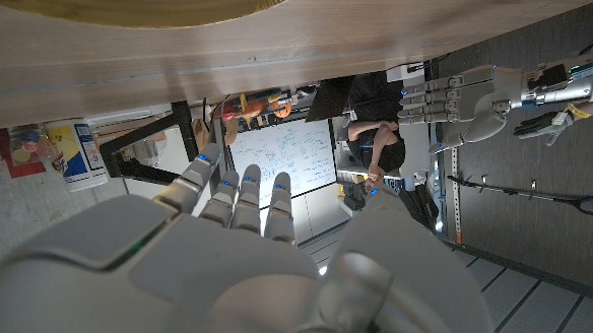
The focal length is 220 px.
Prompt: What is the distance between the camera and the point at column 137, row 79?
Response: 36.5 centimetres.

Prompt: How far apart are the point at column 34, row 59 and the point at column 251, row 9 in real space, point to point?
Response: 23.3 centimetres.

Prompt: The point at column 543, row 280 vs the point at column 467, row 40: how much deeper into the scene is the first?
Response: 100.8 centimetres.

Prompt: distance camera the point at column 251, row 9
Response: 20.3 centimetres.

Prompt: In terms of distance to the camera, which is greater: the point at column 506, row 154 or the point at column 34, row 59?
Response: The point at column 506, row 154.

Prompt: Camera distance of the point at column 106, row 170?
Response: 76.2 centimetres.

Prompt: What's the 3D distance the point at column 543, row 280 to the point at column 106, row 170?
Response: 278.7 centimetres.

